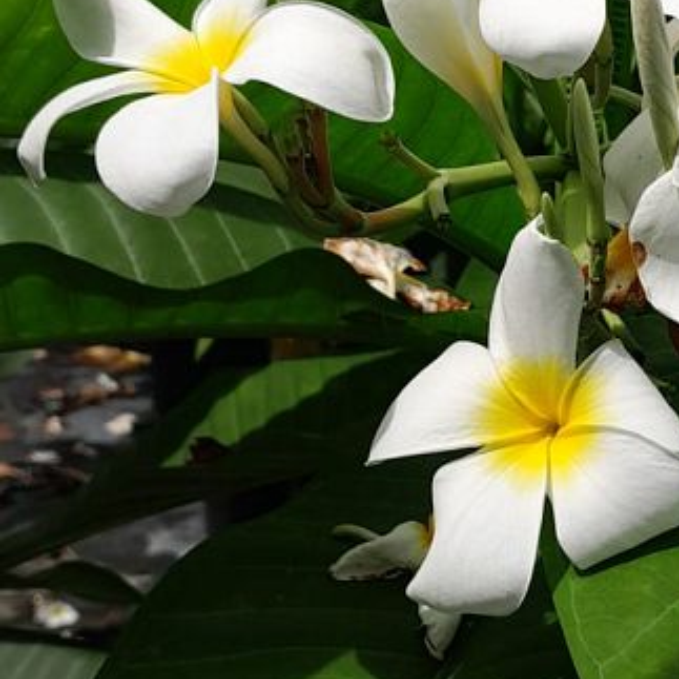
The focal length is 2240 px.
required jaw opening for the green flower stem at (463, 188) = 0.6 cm
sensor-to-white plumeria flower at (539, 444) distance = 42.0 cm
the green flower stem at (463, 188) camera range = 48.1 cm
